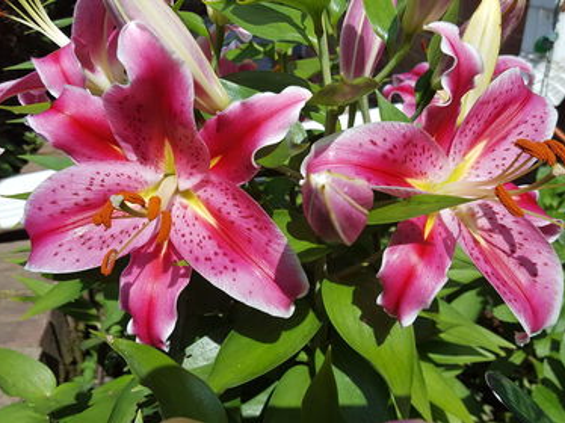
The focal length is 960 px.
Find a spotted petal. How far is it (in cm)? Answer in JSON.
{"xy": [237, 247], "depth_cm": 53.2}
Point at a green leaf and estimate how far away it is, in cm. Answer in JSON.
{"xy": [373, 334], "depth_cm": 56.3}
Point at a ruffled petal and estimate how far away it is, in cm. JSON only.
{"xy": [156, 108], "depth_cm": 52.2}
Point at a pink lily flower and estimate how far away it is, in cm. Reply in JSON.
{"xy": [162, 191], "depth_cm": 56.4}
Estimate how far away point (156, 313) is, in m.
0.533
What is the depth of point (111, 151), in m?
0.558
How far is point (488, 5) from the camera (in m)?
0.538
